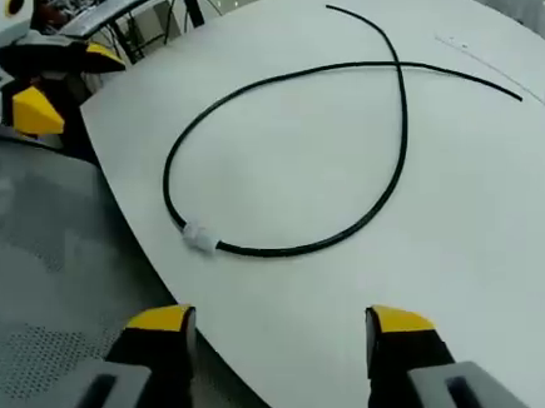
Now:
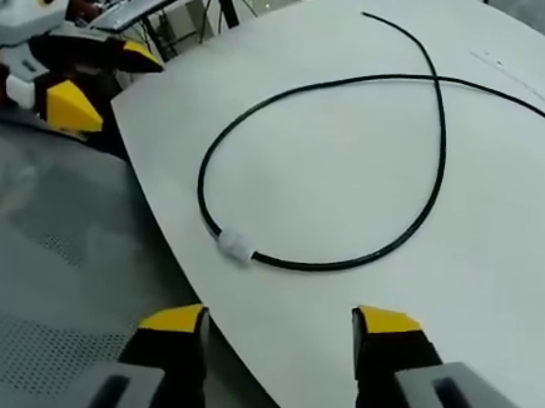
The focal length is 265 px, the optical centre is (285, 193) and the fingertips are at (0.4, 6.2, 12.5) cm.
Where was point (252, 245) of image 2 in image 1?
[215, 236]
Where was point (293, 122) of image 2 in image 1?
[257, 113]
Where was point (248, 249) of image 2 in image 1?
[212, 239]
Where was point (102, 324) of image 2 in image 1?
[76, 323]
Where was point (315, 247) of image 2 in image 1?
[276, 233]
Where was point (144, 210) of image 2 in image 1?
[115, 212]
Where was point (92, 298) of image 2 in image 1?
[66, 298]
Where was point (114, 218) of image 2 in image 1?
[88, 223]
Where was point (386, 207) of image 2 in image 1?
[347, 190]
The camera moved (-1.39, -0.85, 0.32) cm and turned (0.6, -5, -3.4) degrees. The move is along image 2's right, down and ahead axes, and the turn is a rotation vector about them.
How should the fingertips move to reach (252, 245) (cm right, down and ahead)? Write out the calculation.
In image 1: (215, 236)
Lens distortion: too large to triangulate
Depth ≈ 21.7 cm
Right of the camera = (x - centre x) * depth / focal length = (252 - 285) * 21.7 / 265 = -2.7 cm
Down from the camera = (y - centre y) * depth / focal length = (245 - 193) * 21.7 / 265 = 4.3 cm
Offset = (right, down, depth) - fingertips = (-2.7, 4.3, 21.7) - (0.4, 6.2, 12.5) = (-3.1, -1.9, 9.2) cm
Would closing now pinch that exact spot? no
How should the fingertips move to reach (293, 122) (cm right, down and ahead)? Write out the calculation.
In image 1: (257, 113)
Lens distortion: too large to triangulate
Depth ≈ 30.3 cm
Right of the camera ≈ 1.0 cm
Down from the camera ≈ -8.4 cm
Offset = (right, down, depth) - fingertips = (1.0, -8.4, 30.3) - (0.4, 6.2, 12.5) = (0.6, -14.6, 17.8) cm
Would closing now pinch that exact spot? no
